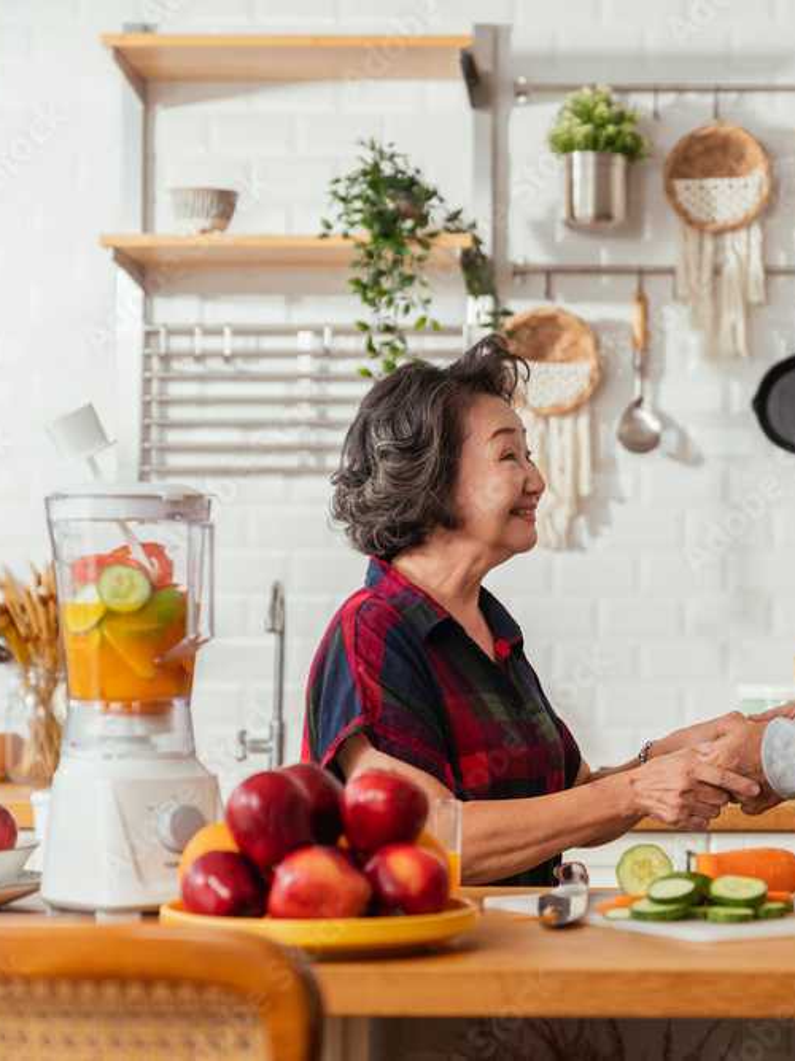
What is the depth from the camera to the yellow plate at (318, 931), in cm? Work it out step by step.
Edge pixels: (160, 921), (476, 921)
Actual size parallel to the image plane ≈ 26.5 cm
Size in pixels = 476 − 160 = 316 px
Focal length ≈ 1450 px
Depth = focal length × actual size ÷ size in pixels = 1450 × 26.5 ÷ 316 = 121.6 cm
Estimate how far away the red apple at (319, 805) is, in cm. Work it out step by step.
Edge pixels: (296, 762), (335, 843)
Actual size parallel to the image plane ≈ 8.1 cm
Size in pixels = √((335 − 296)² + (843 − 762)²) = 90 px
Depth = focal length × actual size ÷ size in pixels = 1450 × 8.1 ÷ 90 = 130.5 cm
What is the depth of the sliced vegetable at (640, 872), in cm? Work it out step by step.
Edge pixels: (620, 888), (664, 852)
Actual size parallel to the image plane ≈ 6.5 cm
Size in pixels = √((664 − 620)² + (888 − 852)²) = 57 px
Depth = focal length × actual size ÷ size in pixels = 1450 × 6.5 ÷ 57 = 165.4 cm
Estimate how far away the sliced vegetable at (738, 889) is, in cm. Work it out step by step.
Edge pixels: (709, 887), (766, 896)
Actual size parallel to the image plane ≈ 5.8 cm
Size in pixels = √((766 − 709)² + (896 − 887)²) = 58 px
Depth = focal length × actual size ÷ size in pixels = 1450 × 5.8 ÷ 58 = 145.0 cm
